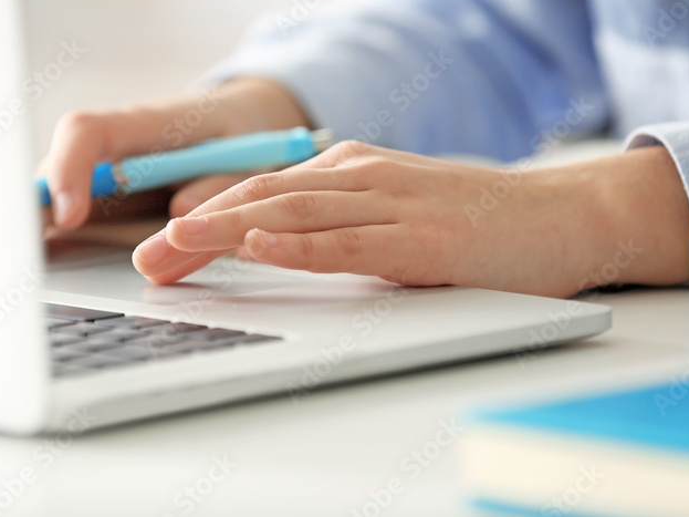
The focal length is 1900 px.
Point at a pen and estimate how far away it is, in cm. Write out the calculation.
Pixel: (202, 161)
Opposite edges: (39, 192), (331, 136)
Apparent size = √((331 - 39)² + (192 - 136)²) = 297 px
Actual size ≈ 11.5 cm
Distance from the camera = focal length × actual size / apparent size = 1900 × 11.5 / 297 = 73.6 cm
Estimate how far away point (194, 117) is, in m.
0.783
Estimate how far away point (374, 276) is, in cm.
58.0
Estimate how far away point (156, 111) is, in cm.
77.1
